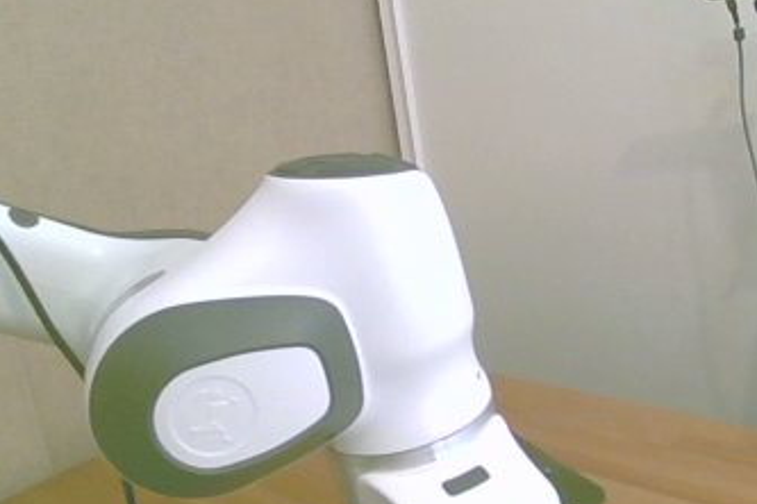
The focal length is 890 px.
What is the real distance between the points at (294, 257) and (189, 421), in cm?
7.8
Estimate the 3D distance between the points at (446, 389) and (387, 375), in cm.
3.0
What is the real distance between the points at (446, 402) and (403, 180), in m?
0.104
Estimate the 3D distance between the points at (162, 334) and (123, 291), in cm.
7.4
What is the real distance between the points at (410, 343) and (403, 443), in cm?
4.8
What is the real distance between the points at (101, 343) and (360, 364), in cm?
11.0
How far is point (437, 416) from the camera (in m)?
0.408
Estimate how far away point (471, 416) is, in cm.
41.8
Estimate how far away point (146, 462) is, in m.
0.358
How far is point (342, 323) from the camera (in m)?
0.376
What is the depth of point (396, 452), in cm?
40.7
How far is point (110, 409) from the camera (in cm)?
35.4
